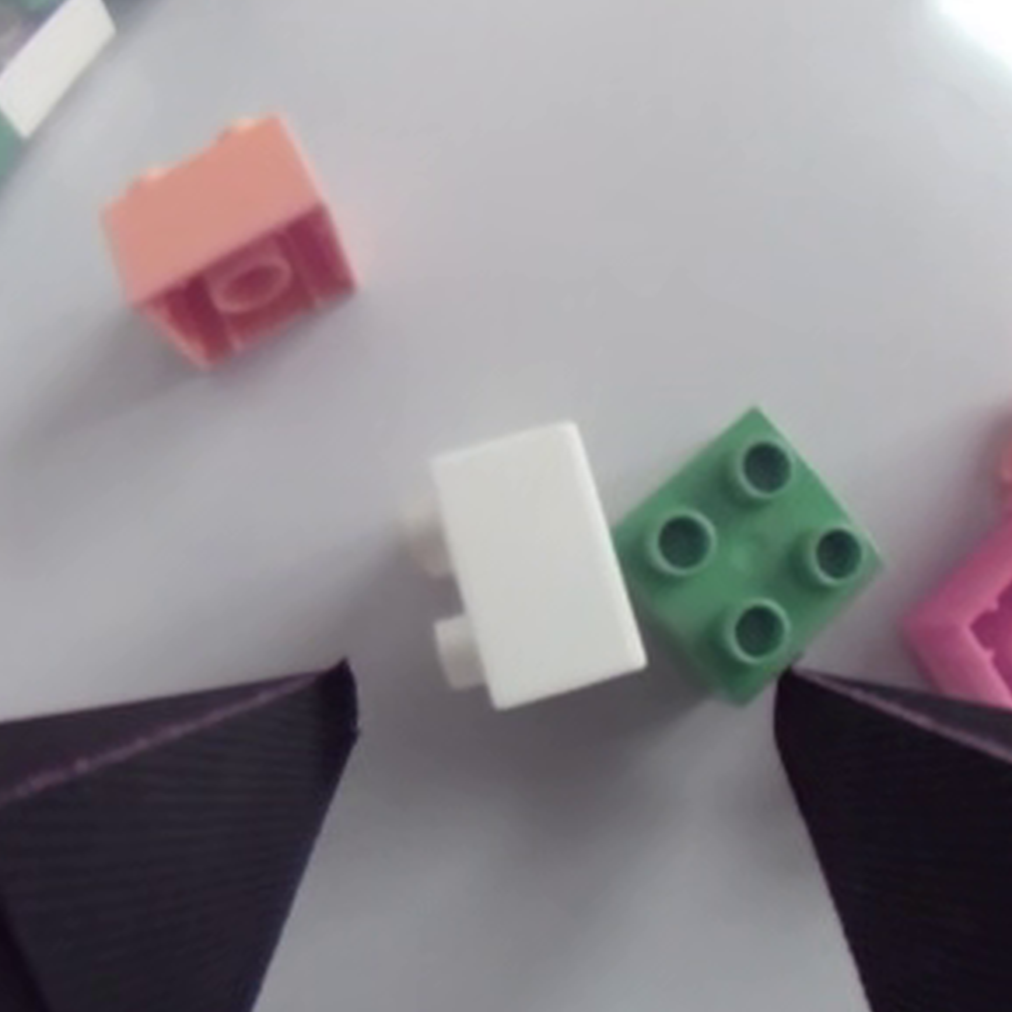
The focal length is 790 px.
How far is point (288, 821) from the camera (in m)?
0.09
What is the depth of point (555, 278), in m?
0.13
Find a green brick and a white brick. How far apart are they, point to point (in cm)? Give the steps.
Green brick: at (747, 548), depth ≈ 10.8 cm
White brick: at (537, 565), depth ≈ 9.4 cm
Offset in the image plane ≈ 2.9 cm
Depth offset = 10.8 - 9.4 = 1.4 cm
Total distance = sqrt(offset in the image plane^2 + depth offset^2) = sqrt(2.9^2 + 1.4^2) = 3.2 cm
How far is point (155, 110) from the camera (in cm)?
13.5
